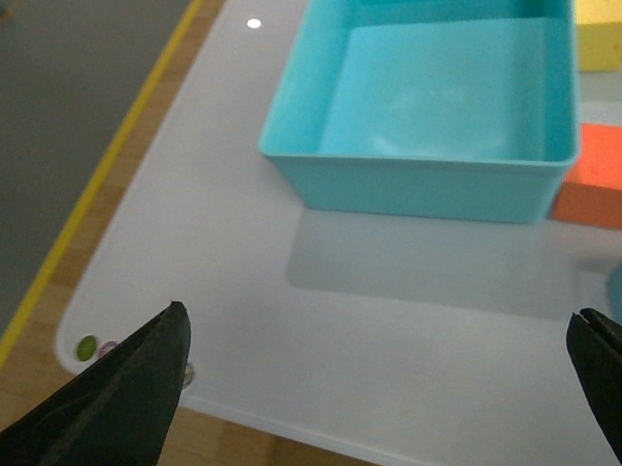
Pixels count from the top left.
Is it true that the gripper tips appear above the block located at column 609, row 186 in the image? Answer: no
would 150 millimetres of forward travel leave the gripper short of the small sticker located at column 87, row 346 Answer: yes
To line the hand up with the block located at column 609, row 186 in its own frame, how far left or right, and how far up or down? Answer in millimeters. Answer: 192 millimetres right and 79 millimetres down
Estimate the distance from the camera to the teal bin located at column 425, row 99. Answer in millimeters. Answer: ~499 millimetres
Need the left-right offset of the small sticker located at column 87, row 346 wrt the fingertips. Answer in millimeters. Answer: 243 millimetres left
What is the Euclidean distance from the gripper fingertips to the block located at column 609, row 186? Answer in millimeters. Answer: ~310 millimetres
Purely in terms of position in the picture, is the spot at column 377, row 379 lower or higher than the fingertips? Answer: lower
